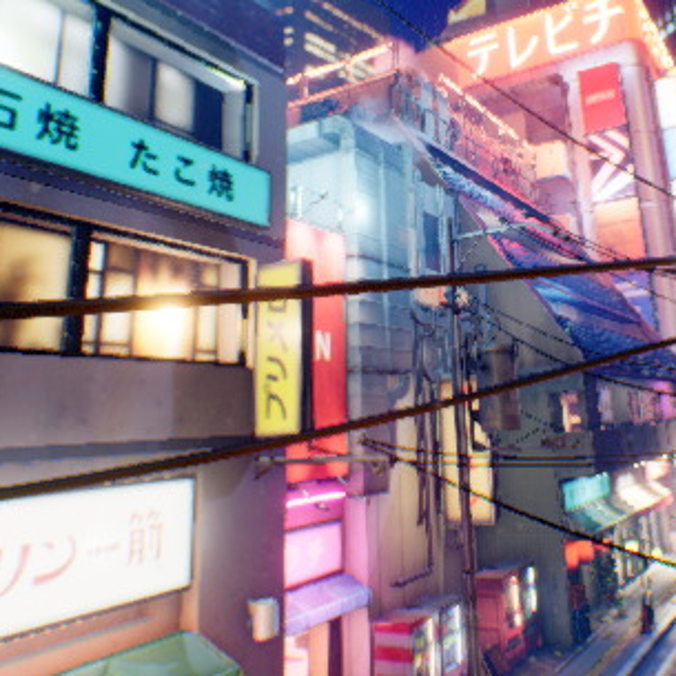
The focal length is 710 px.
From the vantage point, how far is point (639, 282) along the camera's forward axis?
38.4 m

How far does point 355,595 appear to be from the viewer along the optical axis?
1531 cm

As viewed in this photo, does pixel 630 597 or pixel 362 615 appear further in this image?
pixel 630 597

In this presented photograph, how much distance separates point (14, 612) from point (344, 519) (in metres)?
8.73

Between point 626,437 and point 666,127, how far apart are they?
87.0 ft

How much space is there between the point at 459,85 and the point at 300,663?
41.0 m

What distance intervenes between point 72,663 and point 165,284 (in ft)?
14.8

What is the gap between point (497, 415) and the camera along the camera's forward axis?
13.5 m

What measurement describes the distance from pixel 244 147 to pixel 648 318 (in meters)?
32.6

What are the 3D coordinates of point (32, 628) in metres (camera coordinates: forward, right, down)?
(8.45, -2.94, 2.78)

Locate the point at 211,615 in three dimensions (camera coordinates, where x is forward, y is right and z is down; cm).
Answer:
(1013, -145, 335)

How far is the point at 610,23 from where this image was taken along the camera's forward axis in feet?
134

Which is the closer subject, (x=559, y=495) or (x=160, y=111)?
(x=160, y=111)

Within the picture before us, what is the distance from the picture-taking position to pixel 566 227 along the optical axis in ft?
130

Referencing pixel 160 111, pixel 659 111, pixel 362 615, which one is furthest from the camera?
pixel 659 111

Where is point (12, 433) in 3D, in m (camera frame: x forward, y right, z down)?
(8.23, -3.20, 0.85)

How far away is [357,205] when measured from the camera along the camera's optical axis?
1523 cm

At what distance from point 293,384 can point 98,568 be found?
10.3 ft

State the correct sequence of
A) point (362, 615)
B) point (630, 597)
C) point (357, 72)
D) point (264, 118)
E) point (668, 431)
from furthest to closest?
point (357, 72)
point (668, 431)
point (630, 597)
point (362, 615)
point (264, 118)

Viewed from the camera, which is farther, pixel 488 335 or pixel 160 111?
pixel 488 335

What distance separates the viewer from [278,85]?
11974 millimetres

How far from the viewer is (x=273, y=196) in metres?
11.7

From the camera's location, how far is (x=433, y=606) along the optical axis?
16.4 meters
